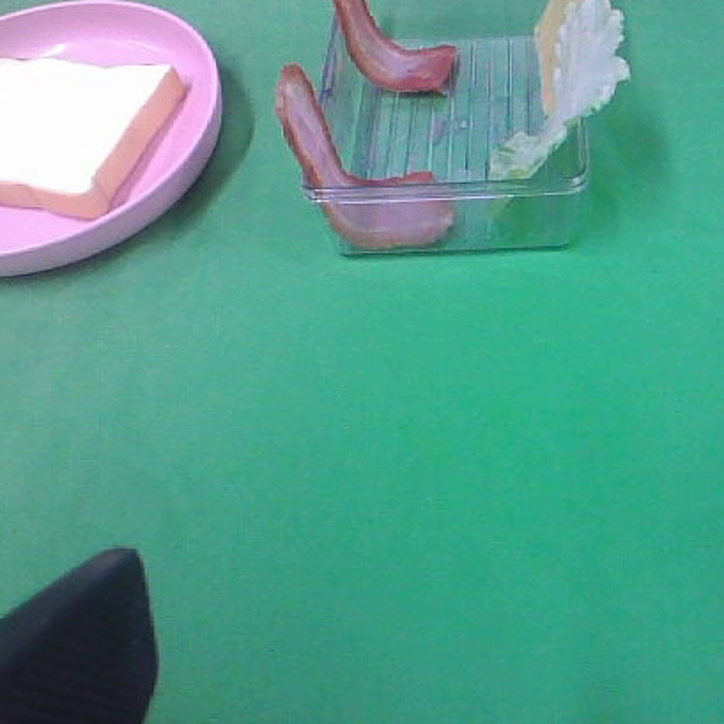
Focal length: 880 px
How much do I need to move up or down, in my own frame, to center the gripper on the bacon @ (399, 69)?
up 4.9 cm
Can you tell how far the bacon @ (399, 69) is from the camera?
51.0 cm
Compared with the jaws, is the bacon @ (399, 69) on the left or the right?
left
